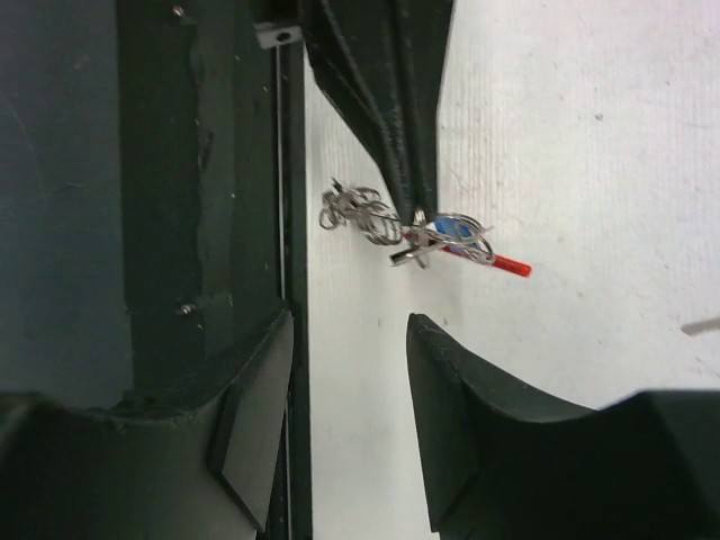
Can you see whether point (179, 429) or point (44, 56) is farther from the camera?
Farther: point (44, 56)
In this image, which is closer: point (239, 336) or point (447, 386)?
Point (447, 386) is closer to the camera.
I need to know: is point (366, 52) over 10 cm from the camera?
Yep
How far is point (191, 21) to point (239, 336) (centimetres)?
About 25.9 cm, straight-line.
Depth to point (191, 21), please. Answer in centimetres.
I'd say 35.7 cm.
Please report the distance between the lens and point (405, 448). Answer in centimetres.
Looks like 34.6 cm.
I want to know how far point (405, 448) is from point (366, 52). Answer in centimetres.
Roughly 29.9 cm.
